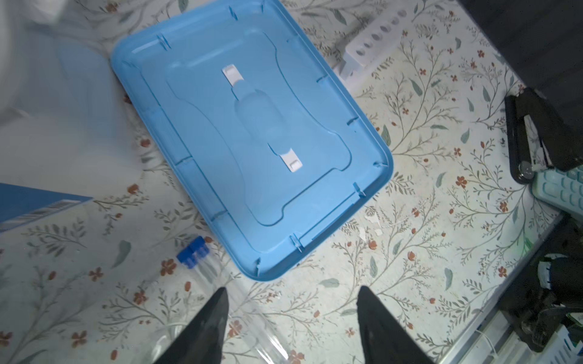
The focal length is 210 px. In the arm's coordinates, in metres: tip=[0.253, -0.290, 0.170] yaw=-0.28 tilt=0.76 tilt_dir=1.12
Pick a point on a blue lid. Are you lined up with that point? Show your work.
Blue lid: pixel (252, 142)
Going straight down, the gripper lands at: (268, 266)
Offset right in the image ≈ -0.024 m
Offset up in the image ≈ 0.143 m
Image right, in the arm's axes = (cos(yaw), sin(yaw)) = (cos(-0.28), sin(-0.28)) = (0.961, -0.276)
Image up, in the arm's axes = (-sin(yaw), cos(yaw)) = (0.276, 0.961)
Move = offset right × image right + offset up × image up = -0.024 × (0.961, -0.276) + 0.143 × (0.276, 0.961) = (0.016, 0.144) m
Goal = tip + move = (0.253, -0.290) + (0.016, 0.144) = (0.269, -0.146) m
Distance to move = √(0.016² + 0.144²) = 0.145 m
Lined up (within 0.02 m)? 0.145 ≥ 0.02, so no
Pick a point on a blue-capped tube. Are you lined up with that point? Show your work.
Blue-capped tube: pixel (209, 274)
Going straight down, the gripper lands at: (268, 266)
Offset right in the image ≈ -0.065 m
Offset up in the image ≈ -0.006 m
Image right, in the arm's axes = (cos(yaw), sin(yaw)) = (cos(-0.28), sin(-0.28)) = (0.961, -0.276)
Image up, in the arm's axes = (-sin(yaw), cos(yaw)) = (0.276, 0.961)
Move = offset right × image right + offset up × image up = -0.065 × (0.961, -0.276) + (-0.006) × (0.276, 0.961) = (-0.064, 0.012) m
Goal = tip + move = (0.253, -0.290) + (-0.064, 0.012) = (0.189, -0.278) m
Distance to move = √((-0.064)² + 0.012²) = 0.065 m
Lined up (within 0.02 m)? 0.065 ≥ 0.02, so no
